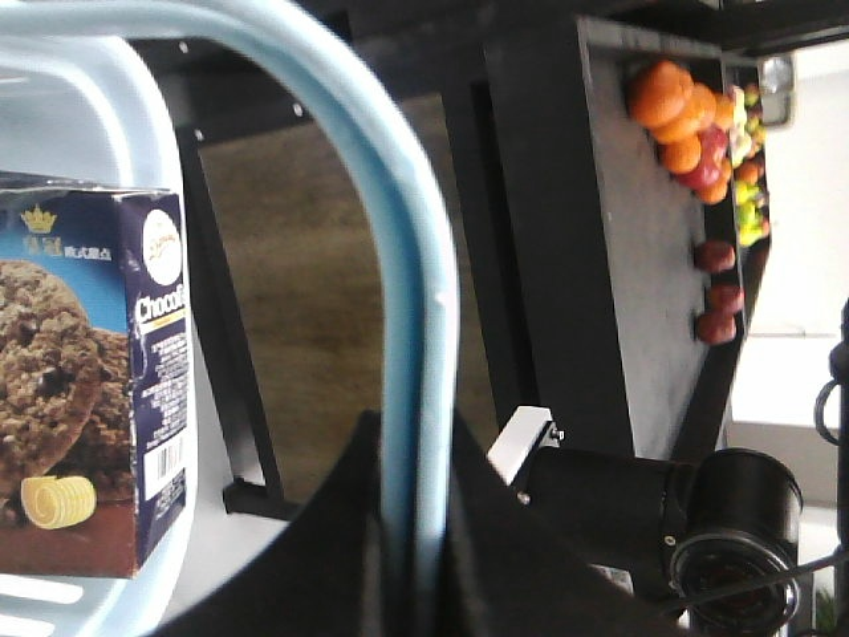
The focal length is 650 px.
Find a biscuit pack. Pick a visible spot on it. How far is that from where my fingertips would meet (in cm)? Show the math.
Where the fingertips would meet: pixel (410, 452), depth ≈ 12.0 cm
Biscuit pack: pixel (93, 288), depth ≈ 20.5 cm
Forward = object depth - fingertip depth = 20.5 - 12.0 = 8.5 cm
Right of the fingertips ≈ -9.9 cm
Down from the fingertips ≈ -3.0 cm
Distance = √(forward² + right² + down²) = √(8.5² + (-9.9)² + (-3.0)²) = 13.4 cm
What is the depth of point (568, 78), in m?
0.69
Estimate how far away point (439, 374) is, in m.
0.08
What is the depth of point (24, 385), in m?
0.22
